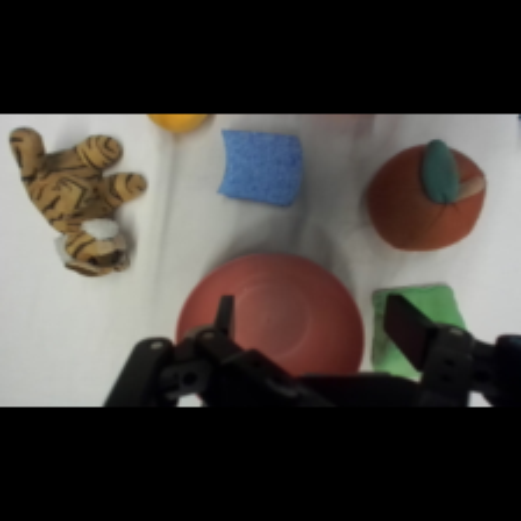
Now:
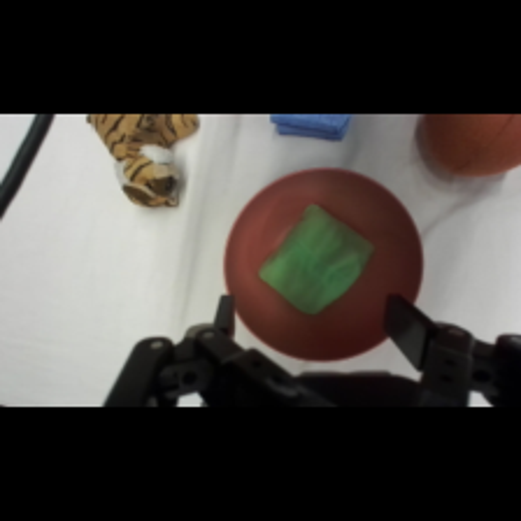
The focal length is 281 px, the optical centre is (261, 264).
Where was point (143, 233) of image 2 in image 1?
[94, 294]
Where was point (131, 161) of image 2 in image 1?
[72, 237]
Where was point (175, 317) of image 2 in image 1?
hidden
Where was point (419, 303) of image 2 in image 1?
[367, 356]
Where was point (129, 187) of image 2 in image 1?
[71, 265]
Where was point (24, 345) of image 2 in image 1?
out of view
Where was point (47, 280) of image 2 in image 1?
out of view
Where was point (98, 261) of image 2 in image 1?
[48, 322]
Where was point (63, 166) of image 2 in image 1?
[1, 225]
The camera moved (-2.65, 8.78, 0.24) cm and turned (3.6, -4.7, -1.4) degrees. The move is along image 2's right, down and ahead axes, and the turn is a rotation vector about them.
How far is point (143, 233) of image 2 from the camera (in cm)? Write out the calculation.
Same point in image 1: (94, 294)
Lens distortion: small
With the camera's turn undone = (94, 294) rotated by (-3.6, 4.7, 1.4) degrees = (122, 307)
Shift in y = 307 - 233 = 74 px
Pixels from centre = 307 - 264 = 43 px
Depth = (focal length * move down - pixels from centre * move ahead) / shift = (281 * 8.78 - 43 * 0.24) / 74 = (2467.18 - 10.32) / 74 = 2456.86 / 74 = 33.2 cm
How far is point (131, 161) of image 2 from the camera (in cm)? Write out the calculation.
Same point in image 1: (72, 237)
Lens distortion: small
With the camera's turn undone = (72, 237) rotated by (-3.6, 4.7, 1.4) degrees = (105, 252)
Shift in y = 252 - 161 = 91 px
Pixels from centre = 252 - 264 = -12 px
Depth = (focal length * move down - pixels from centre * move ahead) / shift = (281 * 8.78 - (-12) * 0.24) / 91 = (2467.18 - (-2.88)) / 91 = 2470.06 / 91 = 27.1 cm
